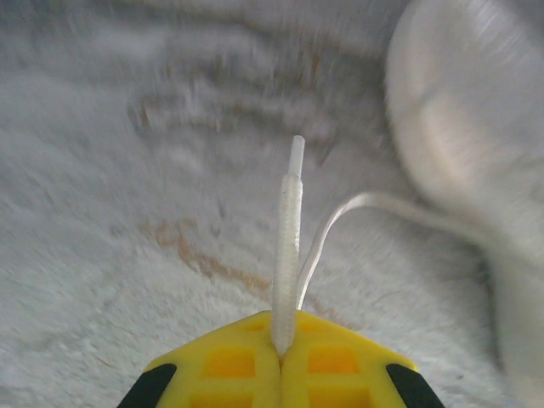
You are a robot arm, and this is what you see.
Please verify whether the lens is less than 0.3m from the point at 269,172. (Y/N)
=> Y.
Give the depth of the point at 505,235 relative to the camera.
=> About 0.149m.
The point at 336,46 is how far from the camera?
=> About 0.178m.
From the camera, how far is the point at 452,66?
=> About 0.149m.
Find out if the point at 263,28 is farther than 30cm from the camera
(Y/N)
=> N.
